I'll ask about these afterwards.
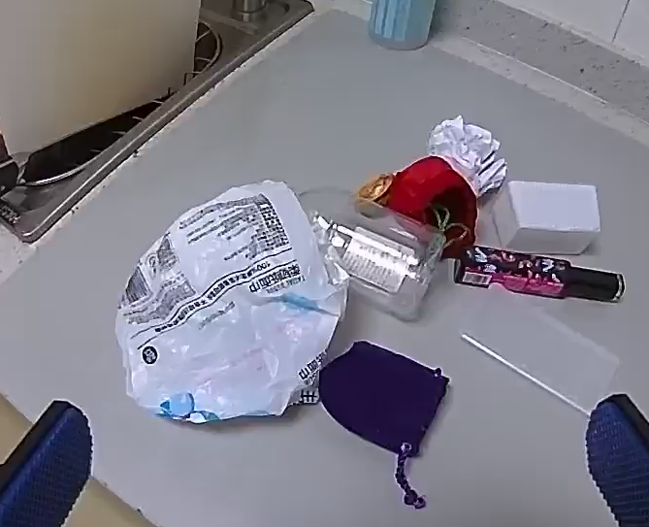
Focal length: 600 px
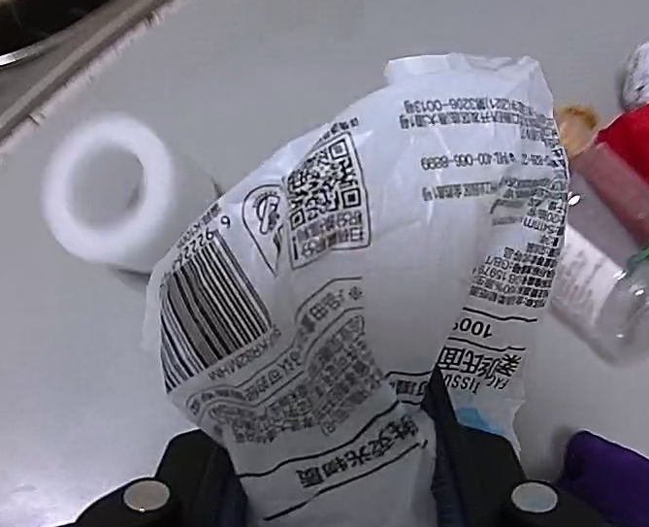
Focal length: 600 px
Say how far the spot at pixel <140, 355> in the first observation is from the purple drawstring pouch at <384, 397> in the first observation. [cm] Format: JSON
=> {"estimate_cm": 14.3}
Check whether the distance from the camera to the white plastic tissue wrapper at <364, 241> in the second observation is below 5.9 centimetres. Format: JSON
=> {"estimate": false}
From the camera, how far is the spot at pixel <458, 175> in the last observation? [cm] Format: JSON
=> {"estimate_cm": 9.6}
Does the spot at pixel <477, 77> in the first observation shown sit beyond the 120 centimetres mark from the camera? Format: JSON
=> {"estimate": false}
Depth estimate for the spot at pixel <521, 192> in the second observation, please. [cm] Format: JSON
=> {"estimate_cm": 10.2}
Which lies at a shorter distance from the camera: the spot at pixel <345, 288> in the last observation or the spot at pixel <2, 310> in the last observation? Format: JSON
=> {"estimate": "spot at pixel <345, 288> in the last observation"}
